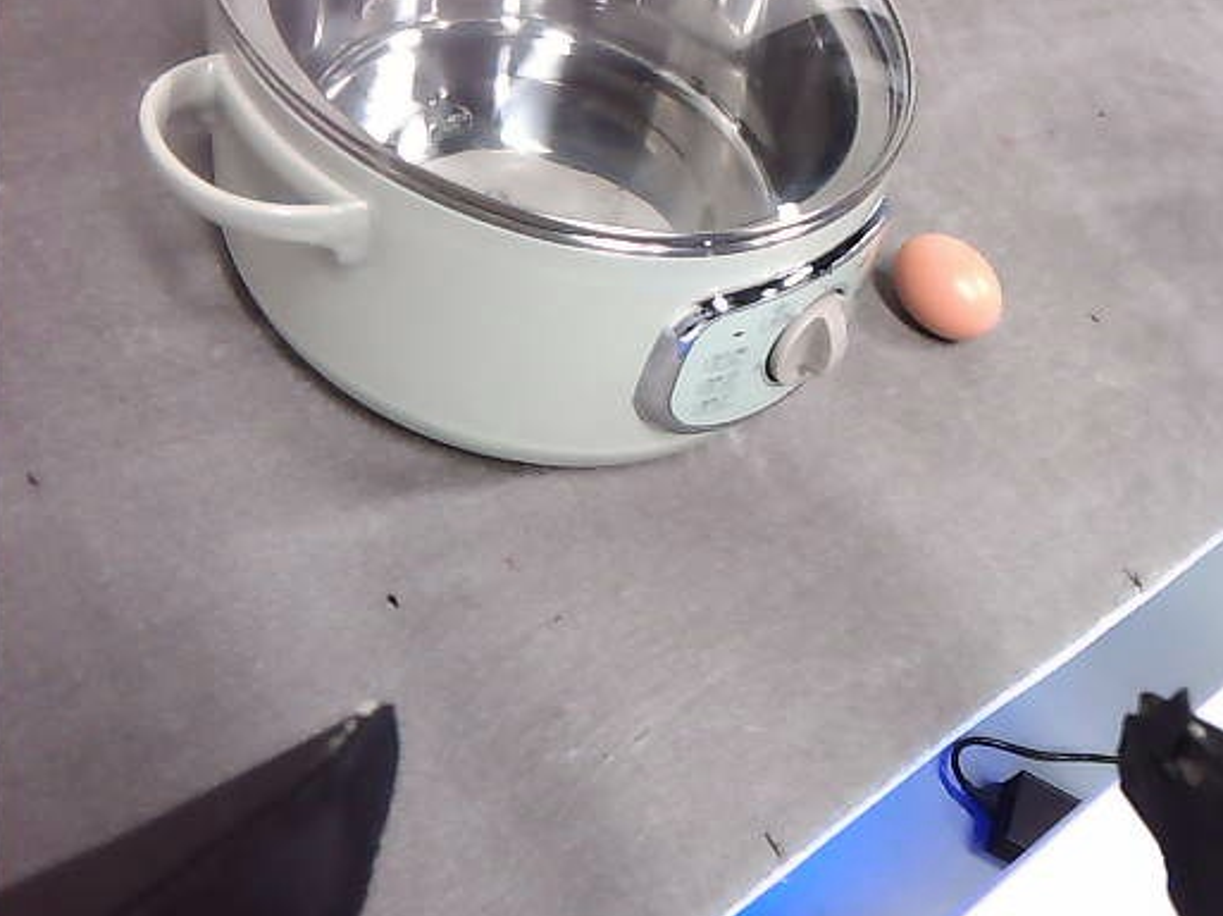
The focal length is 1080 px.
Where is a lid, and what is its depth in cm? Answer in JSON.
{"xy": [582, 65], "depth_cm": 47.3}
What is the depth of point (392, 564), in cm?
39.2
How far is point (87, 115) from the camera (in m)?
0.45
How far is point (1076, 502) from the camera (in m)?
0.52
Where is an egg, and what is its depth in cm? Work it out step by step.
Position in the image: (947, 285)
Opposite edges: (889, 259), (1002, 316)
Size in pixels = sqrt((1002 - 889)^2 + (316 - 259)^2) = 127 px
Physical size: about 6.3 cm
Distance = focal length * physical size / size in pixels = 1080 * 6.3 / 127 = 53.6 cm
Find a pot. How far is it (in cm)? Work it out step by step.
Position in the image: (463, 299)
Opposite edges: (187, 205), (883, 205)
Size in pixels = 883 - 187 = 696 px
Physical size: about 22.2 cm
Distance = focal length * physical size / size in pixels = 1080 * 22.2 / 696 = 34.4 cm
